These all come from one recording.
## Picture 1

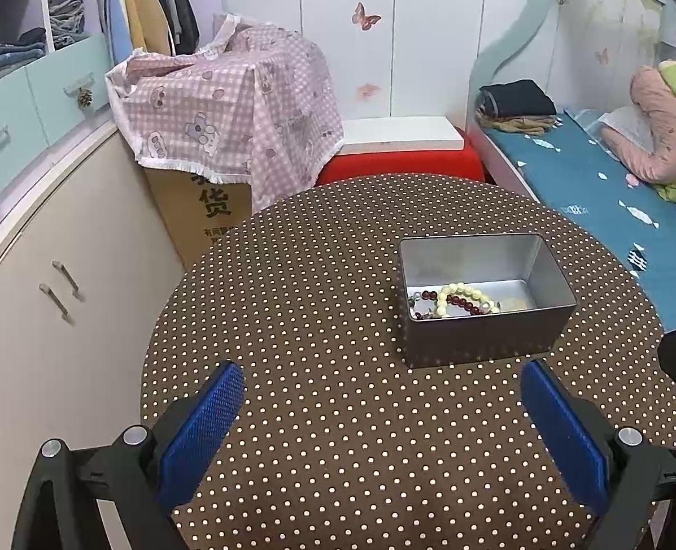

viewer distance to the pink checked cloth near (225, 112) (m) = 0.796
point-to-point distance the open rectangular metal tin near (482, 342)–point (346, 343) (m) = 0.124
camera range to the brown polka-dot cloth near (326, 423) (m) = 0.267
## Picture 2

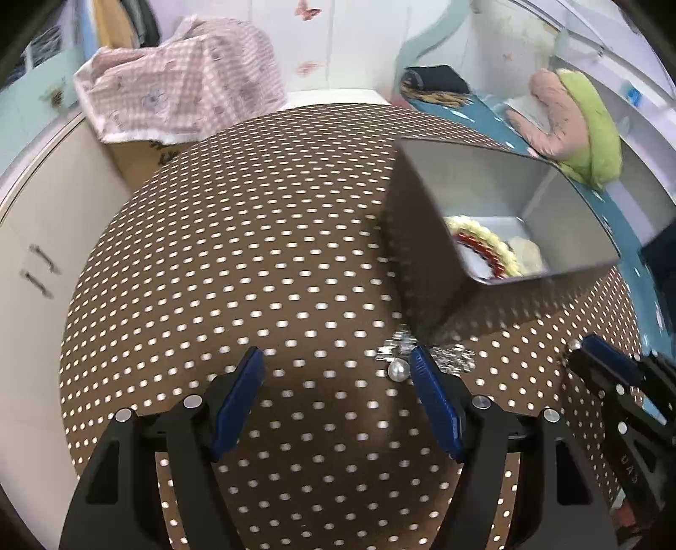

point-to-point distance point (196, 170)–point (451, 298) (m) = 0.252
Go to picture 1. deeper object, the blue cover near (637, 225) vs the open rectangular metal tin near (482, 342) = blue cover
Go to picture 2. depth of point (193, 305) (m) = 0.145
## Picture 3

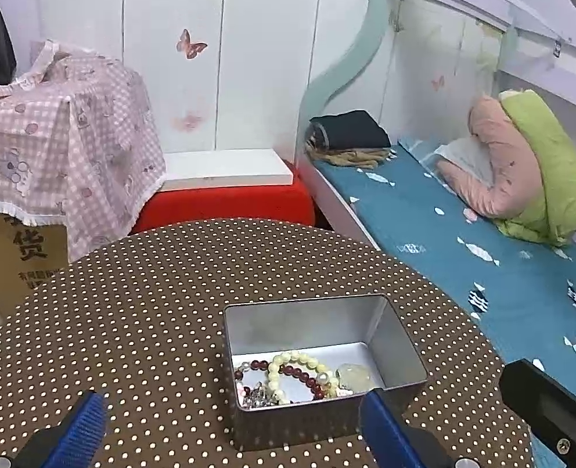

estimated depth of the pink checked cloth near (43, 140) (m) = 0.669
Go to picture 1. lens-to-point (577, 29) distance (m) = 1.086
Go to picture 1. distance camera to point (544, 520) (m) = 0.178
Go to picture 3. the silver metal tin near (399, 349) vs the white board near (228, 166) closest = silver metal tin
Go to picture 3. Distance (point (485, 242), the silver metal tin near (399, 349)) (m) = 1.100
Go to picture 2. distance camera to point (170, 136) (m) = 0.528
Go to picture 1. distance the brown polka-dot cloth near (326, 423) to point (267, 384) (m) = 0.065
